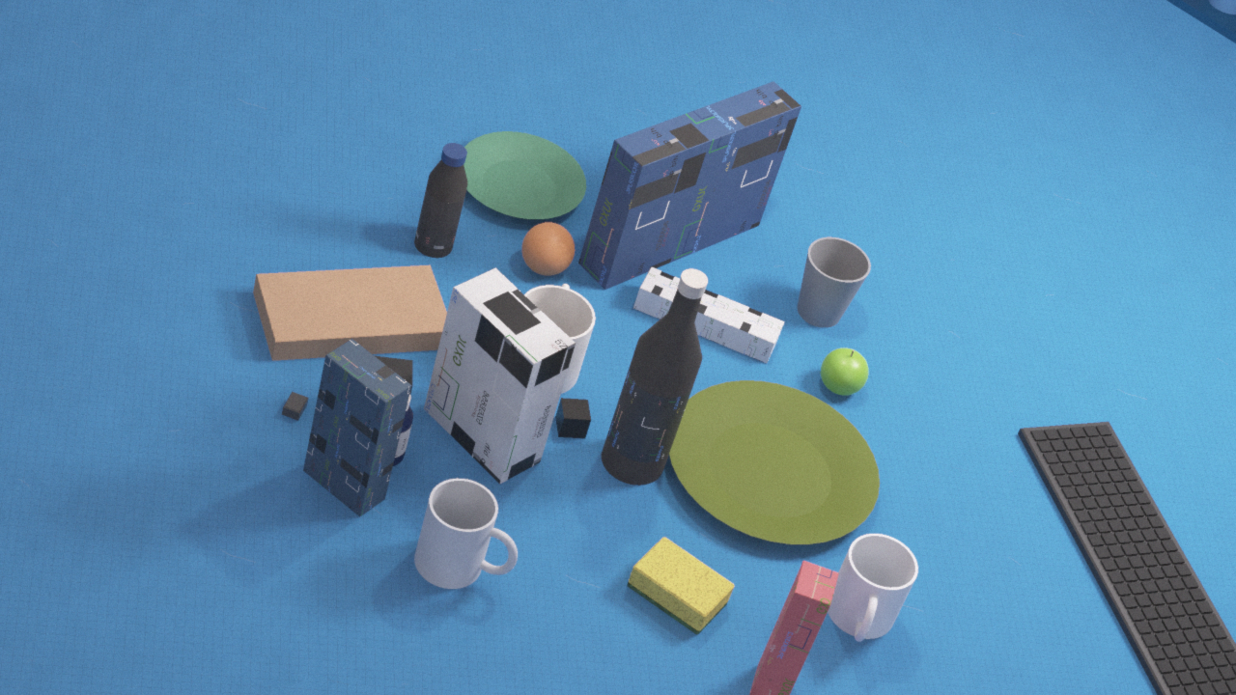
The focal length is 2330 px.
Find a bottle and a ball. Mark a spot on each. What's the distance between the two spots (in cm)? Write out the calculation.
Bottle: at (657, 389), depth ≈ 261.7 cm
Ball: at (547, 249), depth ≈ 290.1 cm
Gap across the image ≈ 21.4 cm
Depth gap = 290.1 − 261.7 = 28.4 cm
Straight-line distance = √(gap across the image² + depth gap²) = √(21.4² + 28.4²) = 35.6 cm
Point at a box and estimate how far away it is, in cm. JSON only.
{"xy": [688, 183], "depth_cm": 291.1}
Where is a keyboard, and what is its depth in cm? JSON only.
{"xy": [1135, 559], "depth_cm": 280.1}
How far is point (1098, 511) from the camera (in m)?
2.85
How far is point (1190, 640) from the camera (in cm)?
272.7
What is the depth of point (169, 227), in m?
2.86
